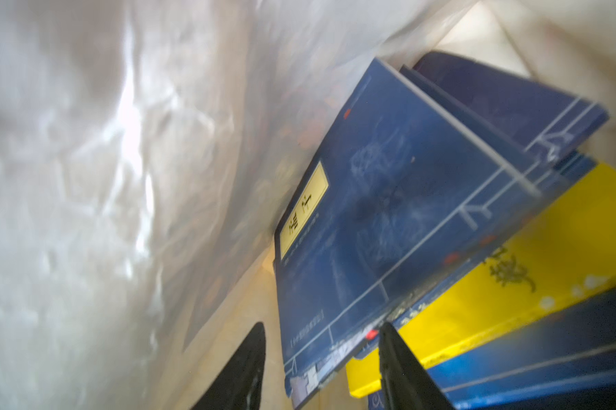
Q1. Is the yellow label @ [305, 209] sitting left or right of the fingertips?
A1. left

